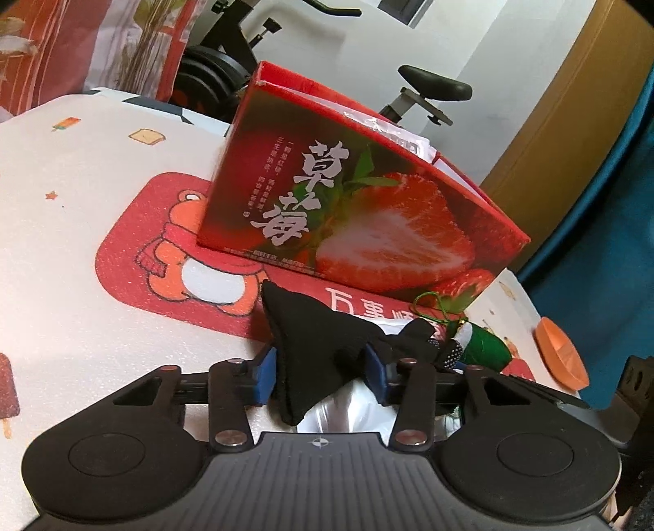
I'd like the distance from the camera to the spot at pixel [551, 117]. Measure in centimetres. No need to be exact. 54 cm
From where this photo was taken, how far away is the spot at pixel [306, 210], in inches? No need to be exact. 8 in
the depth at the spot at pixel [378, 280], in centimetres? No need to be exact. 28 cm
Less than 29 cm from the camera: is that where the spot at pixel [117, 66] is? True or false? False
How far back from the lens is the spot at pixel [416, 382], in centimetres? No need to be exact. 9 cm
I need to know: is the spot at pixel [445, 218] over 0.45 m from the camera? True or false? False
